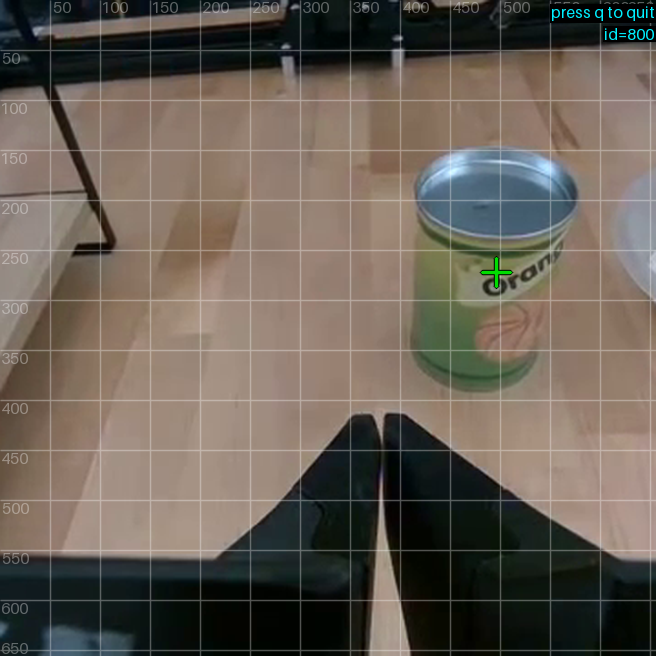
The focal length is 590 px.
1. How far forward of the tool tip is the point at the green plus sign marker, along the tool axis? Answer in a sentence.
The approach-axis offset between the TCP and the point at the green plus sign marker is 143 mm.
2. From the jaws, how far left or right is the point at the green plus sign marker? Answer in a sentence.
The lateral offset of the point at the green plus sign marker from the gripper fingertips is 62 mm to the right.
